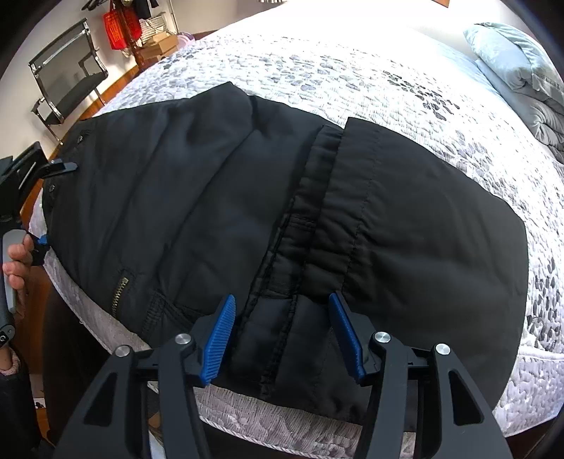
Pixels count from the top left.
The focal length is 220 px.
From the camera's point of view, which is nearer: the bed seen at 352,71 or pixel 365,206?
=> pixel 365,206
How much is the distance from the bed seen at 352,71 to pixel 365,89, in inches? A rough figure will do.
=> 3
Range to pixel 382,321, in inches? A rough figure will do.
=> 4
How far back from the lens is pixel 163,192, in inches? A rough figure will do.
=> 6
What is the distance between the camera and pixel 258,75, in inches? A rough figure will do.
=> 12
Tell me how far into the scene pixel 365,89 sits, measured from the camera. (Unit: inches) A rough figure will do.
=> 11
